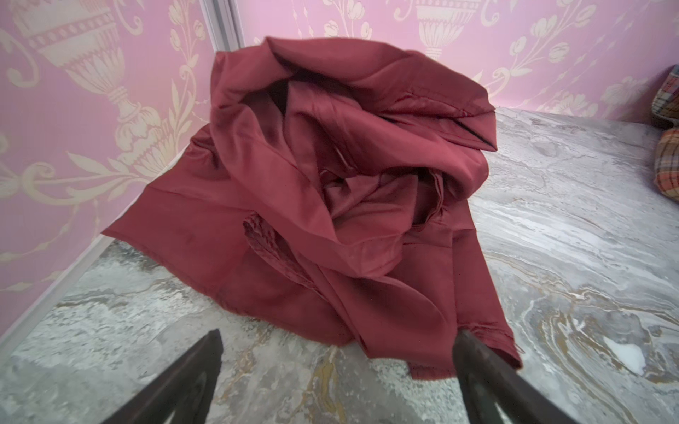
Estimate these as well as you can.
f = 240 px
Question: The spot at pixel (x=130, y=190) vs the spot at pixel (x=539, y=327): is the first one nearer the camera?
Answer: No.

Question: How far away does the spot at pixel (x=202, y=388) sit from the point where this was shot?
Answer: 3.2 inches.

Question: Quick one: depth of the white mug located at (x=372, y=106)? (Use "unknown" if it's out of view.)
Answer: unknown

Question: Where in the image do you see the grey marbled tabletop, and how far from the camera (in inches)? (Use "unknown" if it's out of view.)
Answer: (x=551, y=220), 8.7 inches

